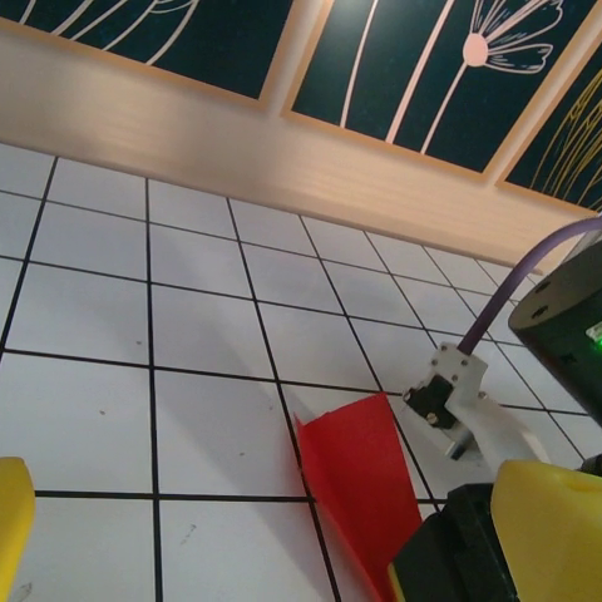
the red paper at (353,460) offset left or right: 6.3 cm right
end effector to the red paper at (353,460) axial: 18.3 cm
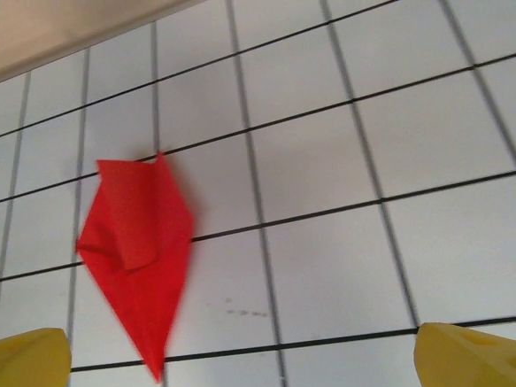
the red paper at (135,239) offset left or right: 8.8 cm left
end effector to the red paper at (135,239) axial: 20.0 cm
